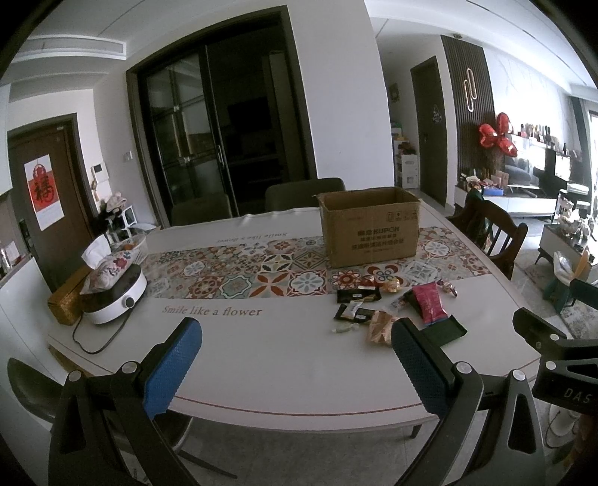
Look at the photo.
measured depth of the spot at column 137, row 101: 137 centimetres
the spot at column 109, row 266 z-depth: 51 centimetres
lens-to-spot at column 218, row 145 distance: 165 centimetres
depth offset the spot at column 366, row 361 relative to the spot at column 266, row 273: -27 centimetres
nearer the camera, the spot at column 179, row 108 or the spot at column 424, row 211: The spot at column 424, row 211
